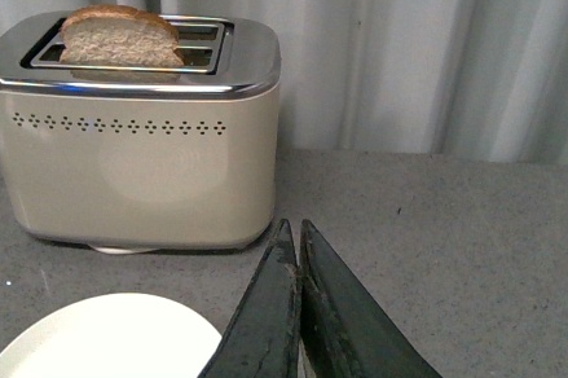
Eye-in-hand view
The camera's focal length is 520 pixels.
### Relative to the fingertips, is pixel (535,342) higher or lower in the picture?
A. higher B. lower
B. lower

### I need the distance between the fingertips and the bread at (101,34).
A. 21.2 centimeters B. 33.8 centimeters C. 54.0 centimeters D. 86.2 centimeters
B. 33.8 centimeters

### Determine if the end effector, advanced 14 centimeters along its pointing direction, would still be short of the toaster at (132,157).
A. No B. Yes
B. Yes

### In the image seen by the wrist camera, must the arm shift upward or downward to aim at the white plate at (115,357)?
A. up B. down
B. down

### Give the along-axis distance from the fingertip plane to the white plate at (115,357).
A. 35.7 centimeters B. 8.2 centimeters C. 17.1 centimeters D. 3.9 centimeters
C. 17.1 centimeters

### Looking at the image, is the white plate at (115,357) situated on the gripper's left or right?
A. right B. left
B. left

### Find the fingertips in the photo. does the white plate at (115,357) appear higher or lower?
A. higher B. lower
B. lower

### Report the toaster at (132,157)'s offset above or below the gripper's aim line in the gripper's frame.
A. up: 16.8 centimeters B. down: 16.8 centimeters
B. down: 16.8 centimeters

